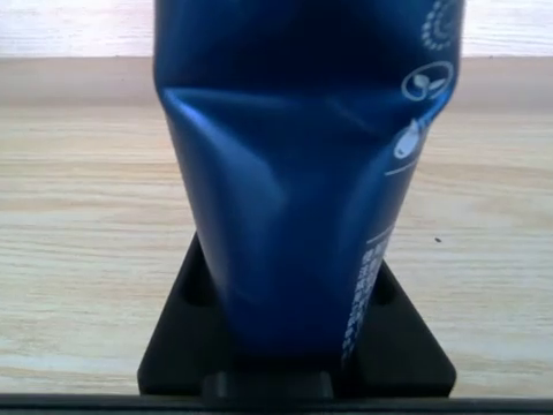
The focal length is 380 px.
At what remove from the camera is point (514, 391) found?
0.533 ft

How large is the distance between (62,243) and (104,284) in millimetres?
44

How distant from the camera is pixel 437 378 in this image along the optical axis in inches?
2.67

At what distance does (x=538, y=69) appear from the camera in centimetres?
40.5

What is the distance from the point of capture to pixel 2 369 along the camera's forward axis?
0.509ft

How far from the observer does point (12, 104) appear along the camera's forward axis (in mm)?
338

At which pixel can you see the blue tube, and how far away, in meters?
[307,173], 0.047 meters

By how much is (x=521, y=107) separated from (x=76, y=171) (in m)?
0.37

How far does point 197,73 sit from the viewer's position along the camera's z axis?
43mm

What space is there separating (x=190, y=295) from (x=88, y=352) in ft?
0.37

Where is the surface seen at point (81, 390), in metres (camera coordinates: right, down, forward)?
(-0.081, 0.076, 0.150)

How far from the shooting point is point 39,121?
1.032ft

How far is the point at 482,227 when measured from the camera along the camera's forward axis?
0.23 meters

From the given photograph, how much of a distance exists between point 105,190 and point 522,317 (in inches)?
9.79

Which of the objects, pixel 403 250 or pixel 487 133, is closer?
pixel 403 250

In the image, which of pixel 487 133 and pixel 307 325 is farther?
pixel 487 133

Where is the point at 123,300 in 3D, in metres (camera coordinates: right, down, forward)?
(-0.077, 0.047, 0.184)

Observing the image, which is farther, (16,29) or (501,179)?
(16,29)
